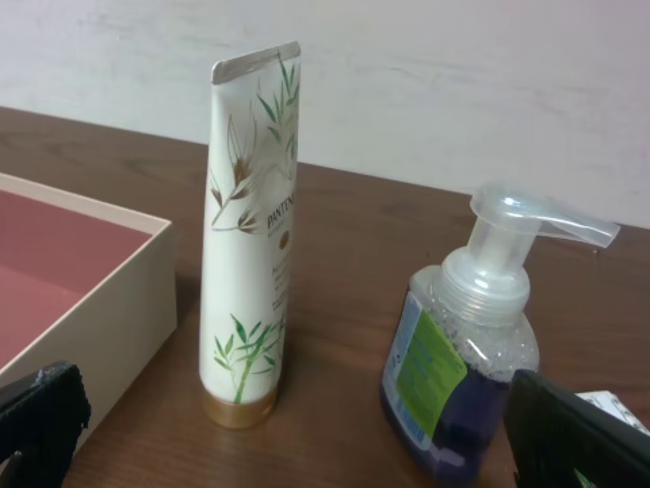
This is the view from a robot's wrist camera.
Q: closer to camera: the point at column 532, row 64 or the point at column 87, row 332? Answer in a sentence.
A: The point at column 87, row 332 is nearer.
Q: Give me the difference in range between the point at column 259, row 461 and the white tube at column 248, row 232, the first being farther. Measure in meters. Answer in a sentence.
A: It's 0.063 m deeper.
Q: Is the point at column 192, row 166 farther from the camera than the soap pump bottle at column 470, row 354, or is it the other way around? Answer in a sentence.
A: I think the point at column 192, row 166.
Q: which is nearer, the point at column 577, row 205 or the point at column 276, row 350
Answer in a sentence.
A: The point at column 276, row 350 is nearer the lens.
Q: How distant is the white tube at column 248, row 232 from the point at column 192, row 166 (meters)? Answer in a sentence.
A: They're about 0.409 m apart.
Q: Report the depth value at the point at column 195, row 111. Measure in meters. Answer in a sentence.
A: The depth is 0.597 m.
Q: Please give distance of the point at column 87, row 332 from the soap pump bottle at column 470, row 354. Measure in meters. Answer in a sentence.
A: I'd say 0.186 m.
